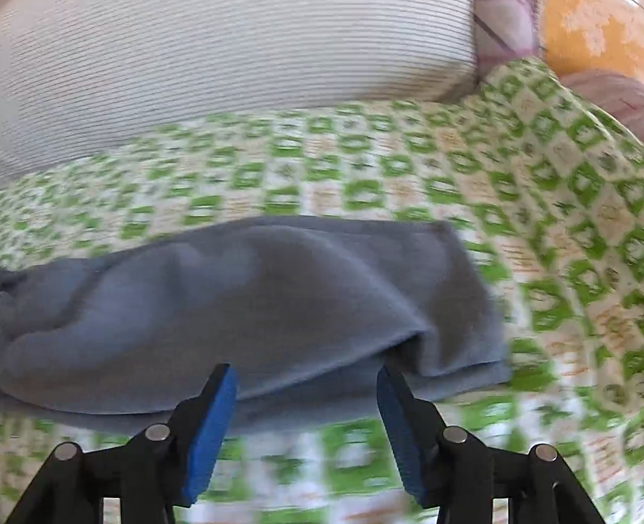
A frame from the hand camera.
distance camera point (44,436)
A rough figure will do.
approx. 17 centimeters
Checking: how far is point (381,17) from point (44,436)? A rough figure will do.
approx. 73 centimeters
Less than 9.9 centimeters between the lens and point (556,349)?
nope
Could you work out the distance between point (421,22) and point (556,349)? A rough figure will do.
approx. 56 centimeters
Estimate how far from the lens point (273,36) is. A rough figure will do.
approx. 49 centimeters
